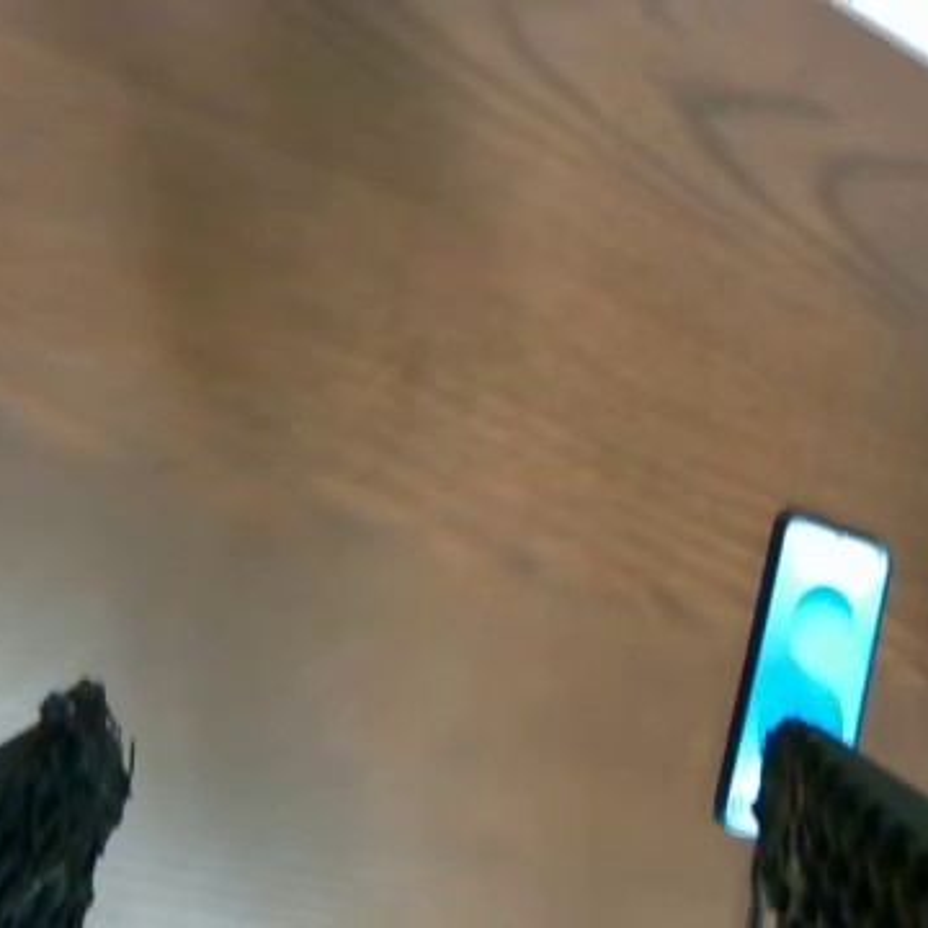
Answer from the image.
### Lateral offset, tool tip to the phone at (810, 653), in centimetres? A rough figure will do.
Right by 19 centimetres

### Along the direction of approach, how far does the phone at (810, 653) lie ahead of the tips, in centimetres? A rough figure will do.
27 centimetres

